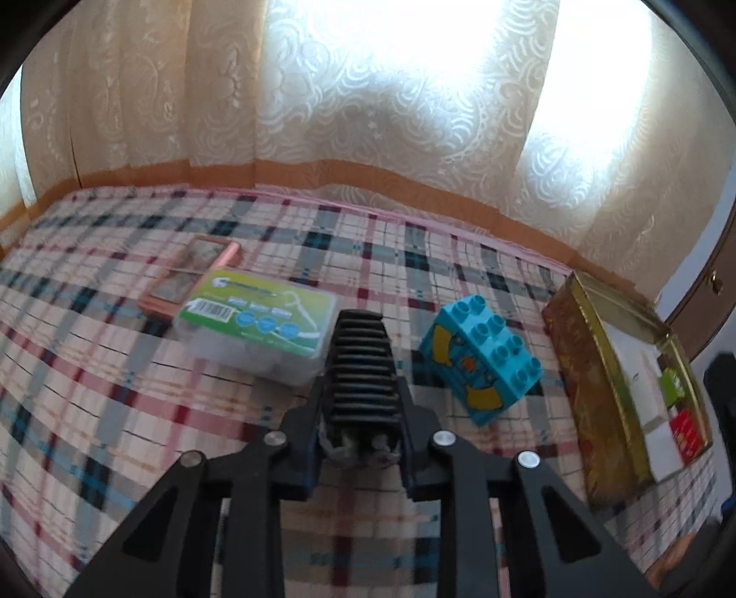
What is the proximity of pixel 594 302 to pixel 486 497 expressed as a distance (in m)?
0.283

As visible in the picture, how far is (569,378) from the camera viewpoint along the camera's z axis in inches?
6.78

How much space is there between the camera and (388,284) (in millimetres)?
207

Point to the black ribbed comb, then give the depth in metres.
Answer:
[361,375], 0.099 metres

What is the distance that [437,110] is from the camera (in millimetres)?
212

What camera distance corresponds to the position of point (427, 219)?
0.286m

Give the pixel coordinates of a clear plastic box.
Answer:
(258,324)

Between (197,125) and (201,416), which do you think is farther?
(197,125)

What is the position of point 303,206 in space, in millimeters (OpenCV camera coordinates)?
(-55, -105, 257)

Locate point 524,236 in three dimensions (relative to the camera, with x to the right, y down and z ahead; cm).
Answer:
(20.8, -9.9, 30.2)

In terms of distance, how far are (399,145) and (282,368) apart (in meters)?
0.252

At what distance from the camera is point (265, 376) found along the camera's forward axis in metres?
0.132

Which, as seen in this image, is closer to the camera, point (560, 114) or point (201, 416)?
point (201, 416)

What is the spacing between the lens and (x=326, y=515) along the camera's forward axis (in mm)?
98

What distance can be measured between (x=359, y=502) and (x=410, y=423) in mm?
54

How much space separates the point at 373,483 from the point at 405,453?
0.167 ft

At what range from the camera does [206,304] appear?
124mm

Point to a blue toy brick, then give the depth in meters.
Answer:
(481,359), 0.130 meters

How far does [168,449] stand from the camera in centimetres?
9.8

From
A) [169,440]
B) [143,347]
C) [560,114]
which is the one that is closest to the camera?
[169,440]
